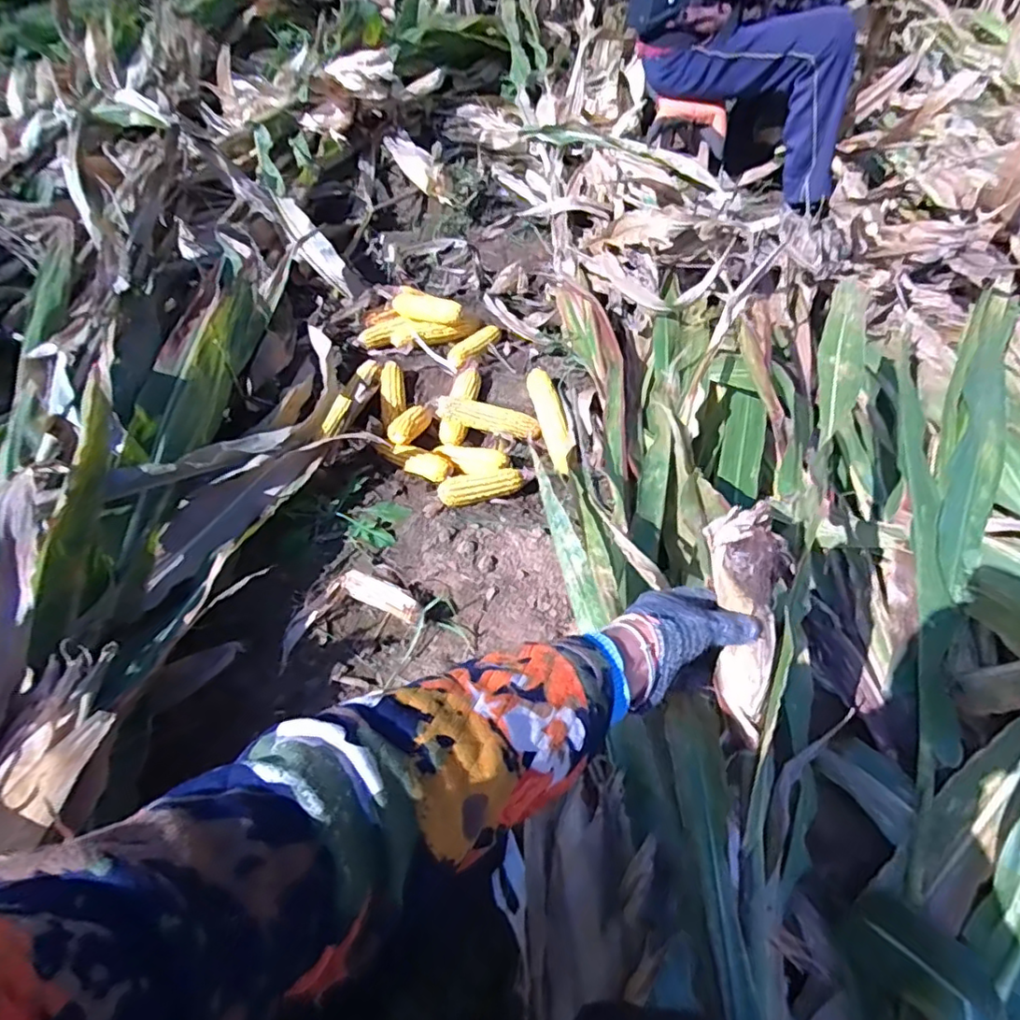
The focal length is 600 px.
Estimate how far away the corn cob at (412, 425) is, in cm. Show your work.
Edge pixels: (390, 442), (429, 407)
Real size ≈ 10.0 cm
Size in pixels = √((429 - 390)² + (442 - 407)²) = 52 px
Distance from the camera = focal length × real size / size in pixels = 600 × 10.0 / 52 = 115.4 cm
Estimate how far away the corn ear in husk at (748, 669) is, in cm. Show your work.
Edge pixels: (737, 506), (755, 749)
Real size ≈ 20.3 cm
Size in pixels = √((755 - 737)² + (749 - 506)²) = 244 px
Distance from the camera = focal length × real size / size in pixels = 600 × 20.3 / 244 = 49.9 cm
